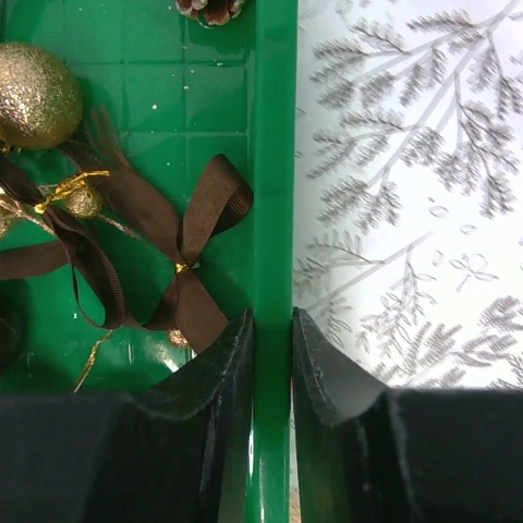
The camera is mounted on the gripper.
Prompt: Imagine arms parked at each side of the frame. Which arm, left or right, would need to stretch more to reach the gold glitter ball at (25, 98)?
Response: right

Prompt: Which side of the gold glitter ball do I nudge, left or right, so it ends up farther from the middle of the image?
Response: right

